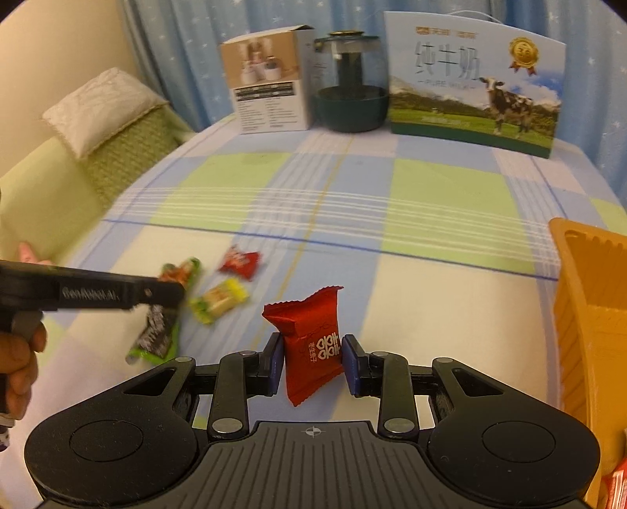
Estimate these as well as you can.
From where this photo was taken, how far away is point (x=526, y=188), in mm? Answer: about 287 mm
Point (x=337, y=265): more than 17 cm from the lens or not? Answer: yes
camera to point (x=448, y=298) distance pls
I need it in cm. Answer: about 21.0 cm
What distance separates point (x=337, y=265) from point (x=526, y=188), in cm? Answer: about 26.9 cm
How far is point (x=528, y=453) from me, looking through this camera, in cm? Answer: about 3.9 cm
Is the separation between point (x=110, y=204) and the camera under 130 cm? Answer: yes
